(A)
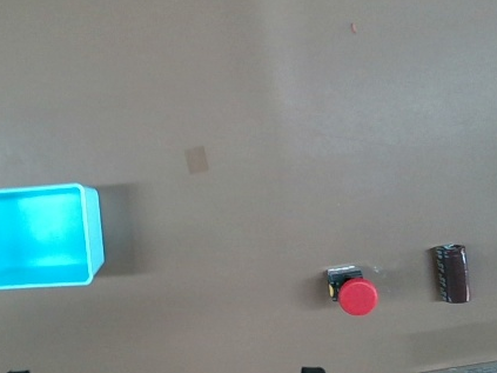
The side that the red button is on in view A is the right.
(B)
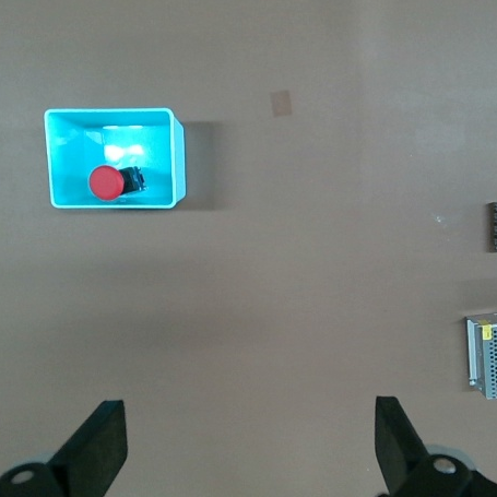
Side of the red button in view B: left.
